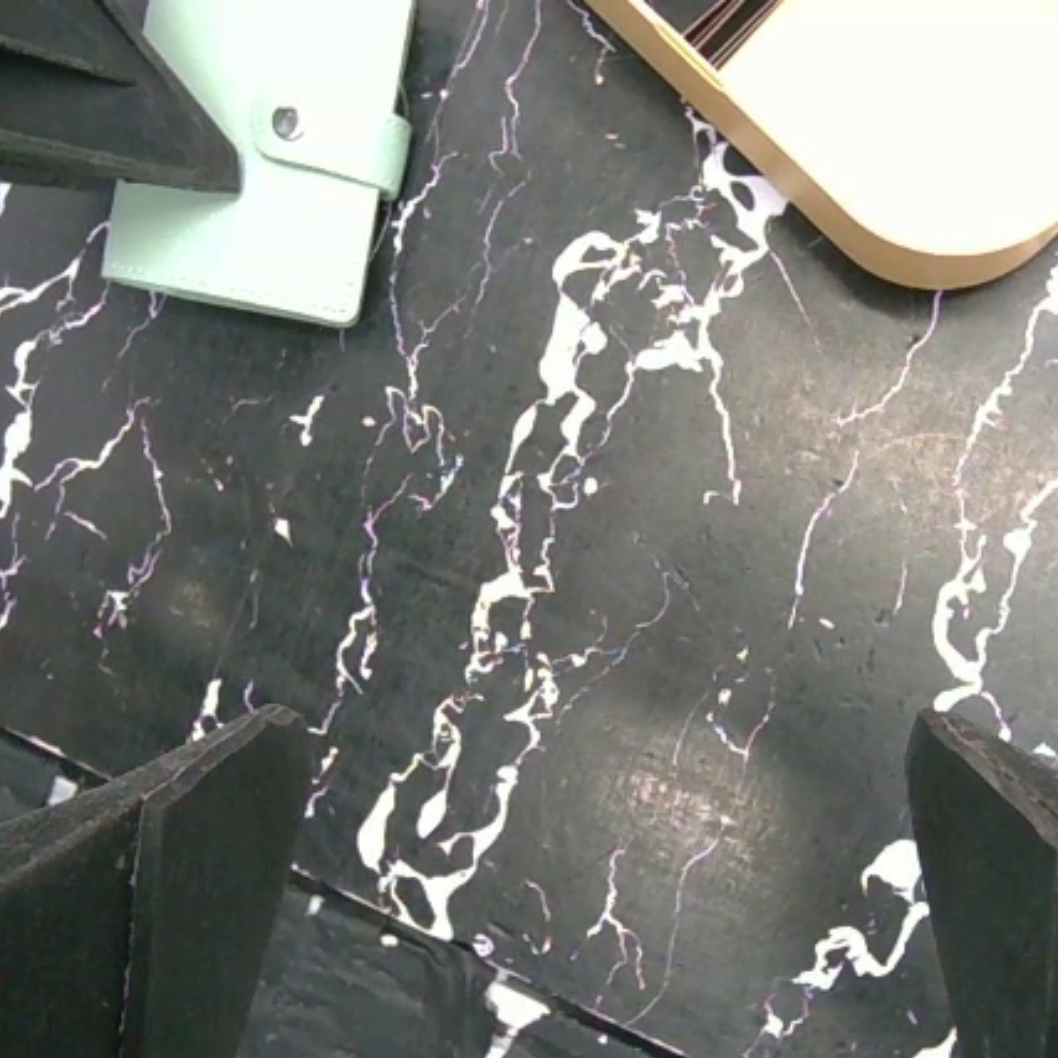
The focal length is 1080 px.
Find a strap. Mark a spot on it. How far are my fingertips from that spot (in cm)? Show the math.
Where the fingertips would meet: at (601, 733), depth ≈ 14.9 cm
Strap: at (330, 137), depth ≈ 30.8 cm
Ahead = object depth - fingertip depth = 30.8 - 14.9 = 15.9 cm
Right of the fingertips ≈ -8.7 cm
Down from the fingertips ≈ -15.2 cm
Total distance = √(ahead² + right² + down²) = √(15.9² + (-8.7)² + (-15.2)²) = 23.7 cm
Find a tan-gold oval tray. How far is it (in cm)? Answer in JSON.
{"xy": [937, 117], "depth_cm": 29.7}
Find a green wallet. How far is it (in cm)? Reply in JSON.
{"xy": [288, 63], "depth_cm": 30.9}
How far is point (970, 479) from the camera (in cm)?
30.3
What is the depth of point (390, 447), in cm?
32.8
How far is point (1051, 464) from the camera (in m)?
0.299
